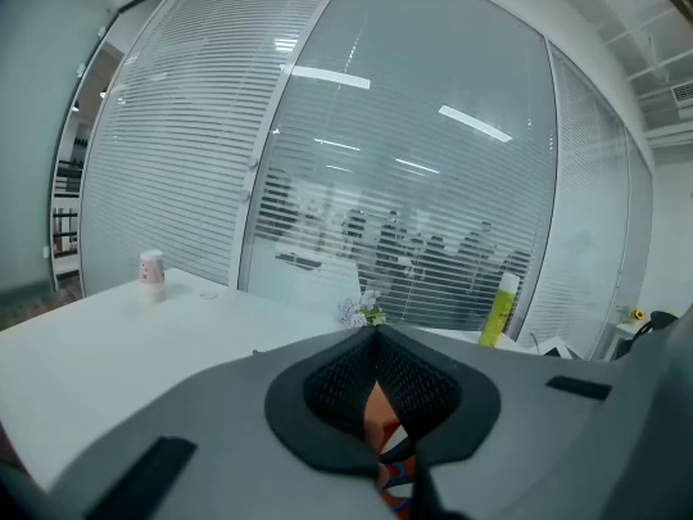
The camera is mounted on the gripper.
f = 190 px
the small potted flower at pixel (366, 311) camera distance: 46.3 cm.
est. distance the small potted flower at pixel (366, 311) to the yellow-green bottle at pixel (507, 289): 42.0 cm.
